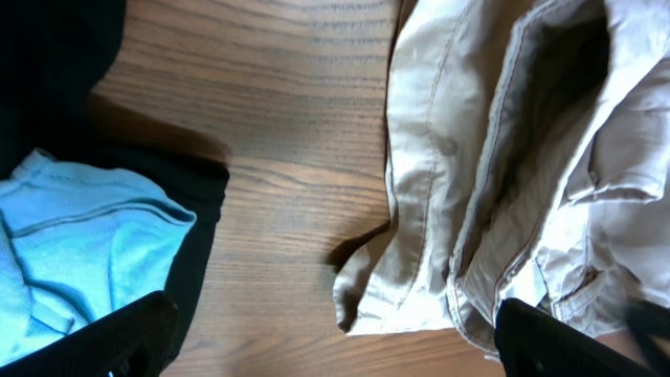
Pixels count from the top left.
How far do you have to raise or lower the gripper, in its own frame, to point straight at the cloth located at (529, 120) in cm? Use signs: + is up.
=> 2
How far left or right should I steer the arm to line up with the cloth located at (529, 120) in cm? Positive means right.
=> 11
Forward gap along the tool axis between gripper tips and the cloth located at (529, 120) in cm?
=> 12
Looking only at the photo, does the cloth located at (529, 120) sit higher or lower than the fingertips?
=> higher
